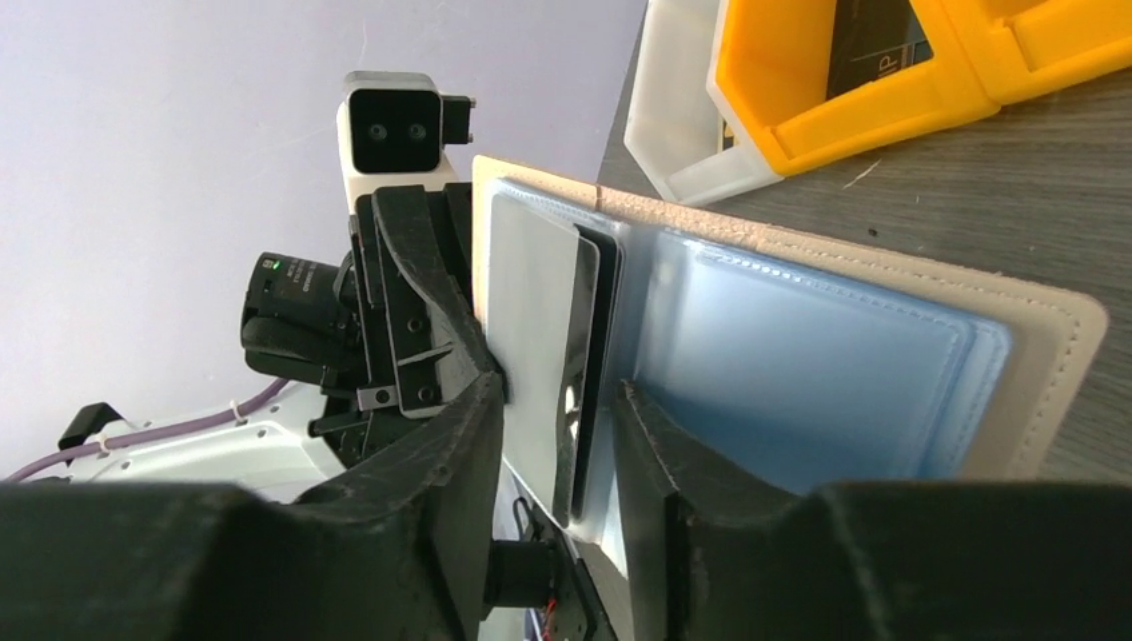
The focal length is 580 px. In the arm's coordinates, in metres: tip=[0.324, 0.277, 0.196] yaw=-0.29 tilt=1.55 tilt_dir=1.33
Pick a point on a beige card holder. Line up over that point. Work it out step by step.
Beige card holder: pixel (1055, 319)
Where the gripper would land: (571, 390)
Error right in the picture ~ 0.088 m
Error up in the picture ~ -0.026 m, ignoring height (the point only appears above the landing spot because of the viewpoint)
Picture right, in the arm's axes = (cos(yaw), sin(yaw)) = (cos(-0.29), sin(-0.29)) = (0.958, -0.286)
Picture up, in the arm's axes = (-sin(yaw), cos(yaw)) = (0.286, 0.958)
Move = error right * picture right + error up * picture up = 0.088 * (0.958, -0.286) + (-0.026) * (0.286, 0.958) = (0.077, -0.050) m
New position = tip + move = (0.324, 0.277) + (0.077, -0.050) = (0.401, 0.227) m
Length of the move = sqrt(0.077**2 + (-0.050)**2) = 0.092 m
Lined up before moving (within 0.02 m)? 0.092 >= 0.02, so no
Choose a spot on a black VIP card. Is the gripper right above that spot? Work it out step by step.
Black VIP card: pixel (883, 46)
Where the gripper would land: (571, 390)
Error right in the picture ~ 0.046 m
Error up in the picture ~ 0.208 m
Picture right, in the arm's axes = (cos(yaw), sin(yaw)) = (cos(-0.29), sin(-0.29)) = (0.958, -0.286)
Picture up, in the arm's axes = (-sin(yaw), cos(yaw)) = (0.286, 0.958)
Move = error right * picture right + error up * picture up = 0.046 * (0.958, -0.286) + 0.208 * (0.286, 0.958) = (0.104, 0.186) m
New position = tip + move = (0.324, 0.277) + (0.104, 0.186) = (0.428, 0.463) m
Length of the move = sqrt(0.104**2 + 0.186**2) = 0.213 m
Lined up (within 0.02 m)? 0.213 >= 0.02, so no
